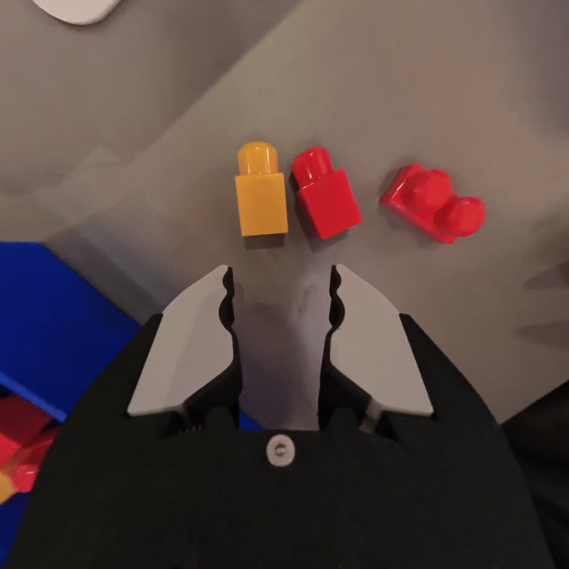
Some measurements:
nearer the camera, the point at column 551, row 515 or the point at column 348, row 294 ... The point at column 348, row 294
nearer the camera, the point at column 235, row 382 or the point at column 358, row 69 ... The point at column 235, row 382
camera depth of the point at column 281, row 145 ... 177mm
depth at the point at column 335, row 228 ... 165mm
